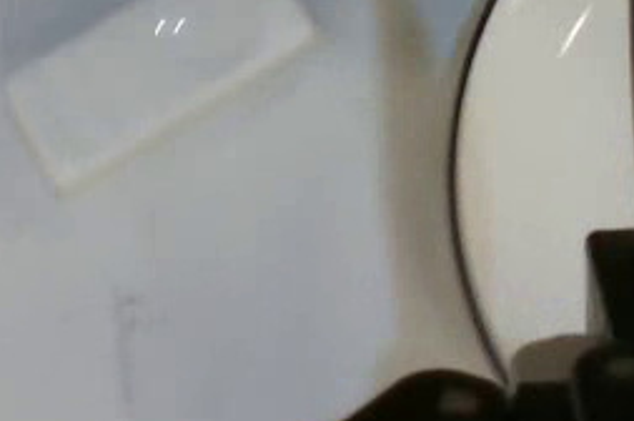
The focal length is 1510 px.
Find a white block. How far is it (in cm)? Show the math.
Position in the image: (219, 26)
Edge pixels: (126, 8), (190, 113)
Size in the image = sqrt((190 - 126)^2 + (113 - 8)^2) = 123 px
Physical size ≈ 3.0 cm
Depth = focal length * physical size / size in the image = 1510 * 3.0 / 123 = 36.8 cm
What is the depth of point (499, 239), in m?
0.346
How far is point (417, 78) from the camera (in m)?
0.373
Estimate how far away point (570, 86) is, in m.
0.354
